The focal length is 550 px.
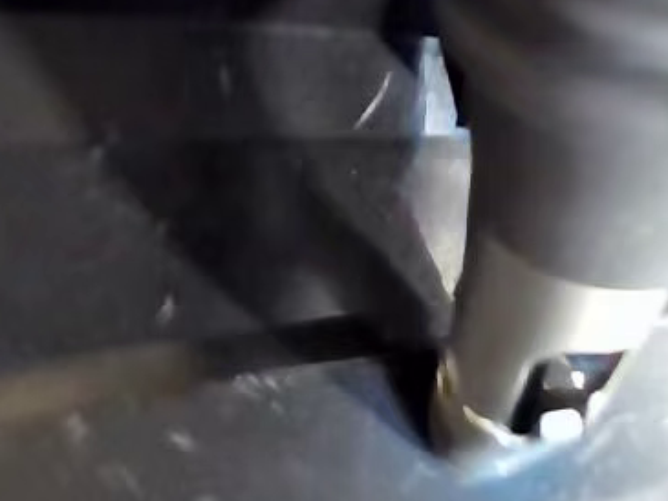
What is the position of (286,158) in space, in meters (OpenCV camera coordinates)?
(-0.008, -0.017, 0.104)

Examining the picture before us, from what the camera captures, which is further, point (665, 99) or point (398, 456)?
point (398, 456)

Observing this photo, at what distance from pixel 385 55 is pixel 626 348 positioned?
0.238 feet

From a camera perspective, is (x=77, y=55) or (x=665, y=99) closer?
(x=665, y=99)

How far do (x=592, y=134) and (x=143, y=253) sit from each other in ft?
0.251

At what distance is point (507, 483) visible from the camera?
9.7 centimetres

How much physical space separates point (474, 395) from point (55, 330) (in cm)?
6.4

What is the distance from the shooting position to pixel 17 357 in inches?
3.62

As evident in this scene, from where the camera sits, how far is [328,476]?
92 mm

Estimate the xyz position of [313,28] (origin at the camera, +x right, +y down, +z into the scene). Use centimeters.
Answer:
(-0.4, -4.3, 10.4)

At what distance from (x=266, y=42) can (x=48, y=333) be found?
0.060 meters

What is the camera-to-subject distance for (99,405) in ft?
0.299

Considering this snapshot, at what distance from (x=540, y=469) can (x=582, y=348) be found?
5.4cm

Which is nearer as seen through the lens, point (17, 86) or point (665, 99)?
point (665, 99)

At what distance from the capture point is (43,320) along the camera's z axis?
0.308 feet

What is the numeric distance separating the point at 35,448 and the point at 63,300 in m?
0.021

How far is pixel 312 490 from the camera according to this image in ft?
0.297

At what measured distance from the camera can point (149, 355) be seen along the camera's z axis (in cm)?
9.4

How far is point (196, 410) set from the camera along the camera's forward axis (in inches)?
3.64

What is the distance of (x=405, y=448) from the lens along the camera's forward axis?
0.094 m

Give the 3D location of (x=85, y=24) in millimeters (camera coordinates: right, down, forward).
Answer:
(-42, -40, 102)
